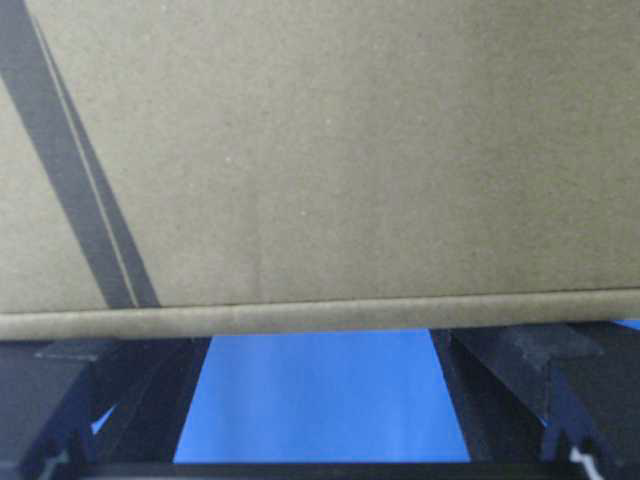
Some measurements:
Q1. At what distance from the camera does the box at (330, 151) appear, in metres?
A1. Close to 0.084 m.

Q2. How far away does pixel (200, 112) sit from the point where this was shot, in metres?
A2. Around 0.082 m.

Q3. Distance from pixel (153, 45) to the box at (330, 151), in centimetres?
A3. It's about 2.5 cm.

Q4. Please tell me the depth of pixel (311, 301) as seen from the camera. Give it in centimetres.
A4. Maybe 9.3 cm.

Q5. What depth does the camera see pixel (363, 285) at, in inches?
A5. 3.6 in.

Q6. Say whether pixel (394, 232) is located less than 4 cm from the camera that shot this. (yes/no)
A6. No.

